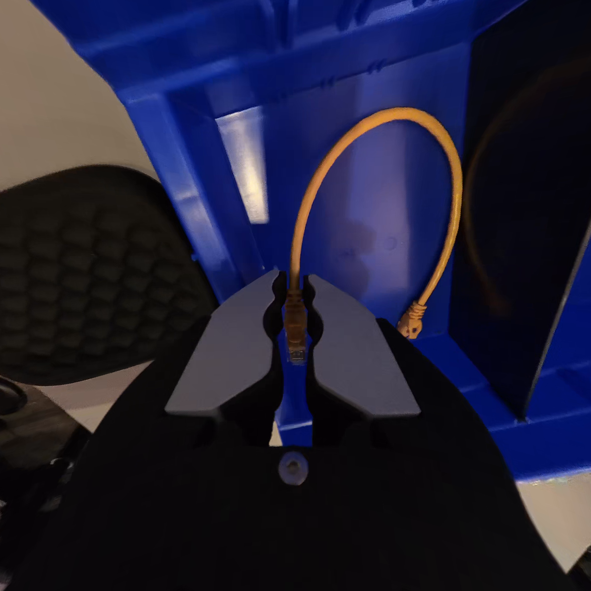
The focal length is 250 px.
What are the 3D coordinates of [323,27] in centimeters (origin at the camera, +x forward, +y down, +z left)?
(7.6, -8.2, -0.8)

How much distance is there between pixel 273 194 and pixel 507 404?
0.630ft

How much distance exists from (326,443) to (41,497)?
55.9 centimetres

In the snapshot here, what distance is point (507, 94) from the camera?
106mm

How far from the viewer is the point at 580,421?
141 mm

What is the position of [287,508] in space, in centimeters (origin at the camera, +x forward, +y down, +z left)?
(4.3, 3.7, 0.1)

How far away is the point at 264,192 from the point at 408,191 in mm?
87

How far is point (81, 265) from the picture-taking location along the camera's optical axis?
0.469 feet

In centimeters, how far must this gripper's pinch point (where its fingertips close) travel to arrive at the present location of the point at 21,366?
20.5

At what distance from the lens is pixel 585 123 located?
82mm

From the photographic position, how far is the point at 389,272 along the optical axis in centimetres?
17.7

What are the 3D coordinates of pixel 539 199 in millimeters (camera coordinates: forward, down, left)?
(103, -40, -101)

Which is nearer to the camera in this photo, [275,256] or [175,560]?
[175,560]

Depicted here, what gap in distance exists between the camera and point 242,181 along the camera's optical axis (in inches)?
5.58

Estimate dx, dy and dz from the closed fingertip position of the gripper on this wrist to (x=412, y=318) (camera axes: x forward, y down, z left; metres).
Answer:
(0.045, 0.027, -0.089)

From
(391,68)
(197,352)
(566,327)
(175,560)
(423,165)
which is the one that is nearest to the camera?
(175,560)

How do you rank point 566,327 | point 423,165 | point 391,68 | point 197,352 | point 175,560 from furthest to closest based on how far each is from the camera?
point 566,327 → point 423,165 → point 391,68 → point 197,352 → point 175,560

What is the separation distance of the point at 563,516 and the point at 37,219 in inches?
38.40

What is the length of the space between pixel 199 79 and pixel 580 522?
1.027 m

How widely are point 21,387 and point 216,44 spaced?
166.3cm

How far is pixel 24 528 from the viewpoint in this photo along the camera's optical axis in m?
0.377

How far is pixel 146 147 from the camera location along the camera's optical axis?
0.298 ft

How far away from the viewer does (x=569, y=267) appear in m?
0.097

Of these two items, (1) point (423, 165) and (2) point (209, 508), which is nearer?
(2) point (209, 508)

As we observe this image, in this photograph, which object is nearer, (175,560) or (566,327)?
(175,560)

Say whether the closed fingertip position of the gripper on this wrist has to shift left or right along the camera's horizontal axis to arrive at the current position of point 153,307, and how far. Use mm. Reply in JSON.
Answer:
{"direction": "left", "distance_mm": 91}

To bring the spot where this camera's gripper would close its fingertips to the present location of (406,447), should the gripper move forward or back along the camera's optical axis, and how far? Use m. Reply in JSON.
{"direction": "back", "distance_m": 0.087}
